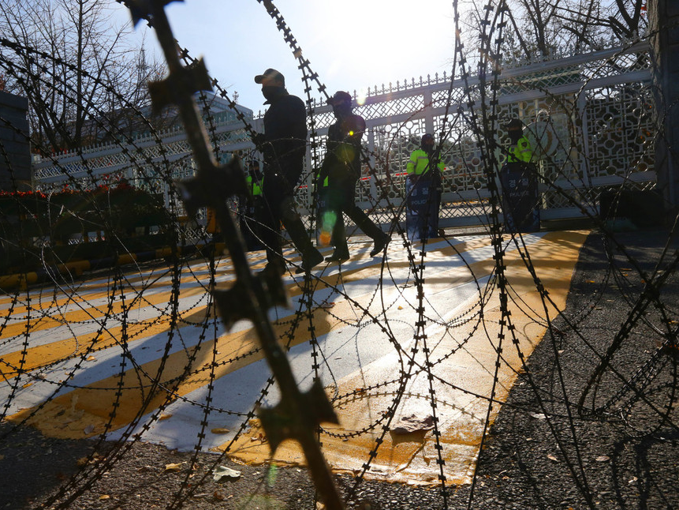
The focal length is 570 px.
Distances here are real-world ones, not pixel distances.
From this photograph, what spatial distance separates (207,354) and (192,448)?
1.45m

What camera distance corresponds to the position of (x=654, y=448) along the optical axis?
74.3 inches

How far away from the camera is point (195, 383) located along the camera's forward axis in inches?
117

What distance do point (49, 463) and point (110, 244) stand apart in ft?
2.82

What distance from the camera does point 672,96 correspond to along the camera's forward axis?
9.06 meters

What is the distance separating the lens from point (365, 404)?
250 centimetres

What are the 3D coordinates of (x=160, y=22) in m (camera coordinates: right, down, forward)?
(-0.19, -0.24, 0.59)

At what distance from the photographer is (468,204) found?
11.6 meters

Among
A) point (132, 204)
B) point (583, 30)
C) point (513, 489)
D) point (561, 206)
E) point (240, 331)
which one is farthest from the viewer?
point (583, 30)

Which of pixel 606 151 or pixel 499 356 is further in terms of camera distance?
pixel 606 151

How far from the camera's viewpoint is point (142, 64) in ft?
71.7

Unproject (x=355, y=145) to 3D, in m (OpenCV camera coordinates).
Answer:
(0.06, -0.40, 2.08)

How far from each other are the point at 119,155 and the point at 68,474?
53.9 feet

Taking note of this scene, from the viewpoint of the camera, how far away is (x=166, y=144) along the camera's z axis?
1589 centimetres

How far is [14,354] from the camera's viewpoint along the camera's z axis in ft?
12.7

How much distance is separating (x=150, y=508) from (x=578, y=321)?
286cm

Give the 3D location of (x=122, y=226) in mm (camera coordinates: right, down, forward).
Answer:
(-4048, -537, 10437)

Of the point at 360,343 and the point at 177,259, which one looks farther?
the point at 360,343

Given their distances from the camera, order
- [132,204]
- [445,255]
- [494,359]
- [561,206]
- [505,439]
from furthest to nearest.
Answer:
[561,206], [132,204], [445,255], [494,359], [505,439]

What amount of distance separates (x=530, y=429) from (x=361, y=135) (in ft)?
5.44

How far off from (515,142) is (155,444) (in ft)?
28.7

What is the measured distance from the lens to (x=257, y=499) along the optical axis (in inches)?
69.1
